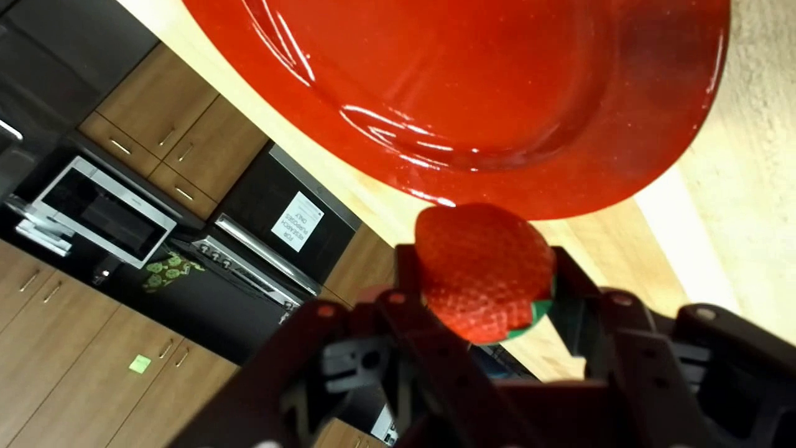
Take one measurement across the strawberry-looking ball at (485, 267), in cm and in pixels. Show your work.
True size ≈ 4.8 cm
Endpoints: (482, 203), (489, 343)
Size in the image = sqrt((489 - 482)^2 + (343 - 203)^2) = 140 px
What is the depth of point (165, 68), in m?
2.27
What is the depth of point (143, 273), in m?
2.54
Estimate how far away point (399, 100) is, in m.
0.27
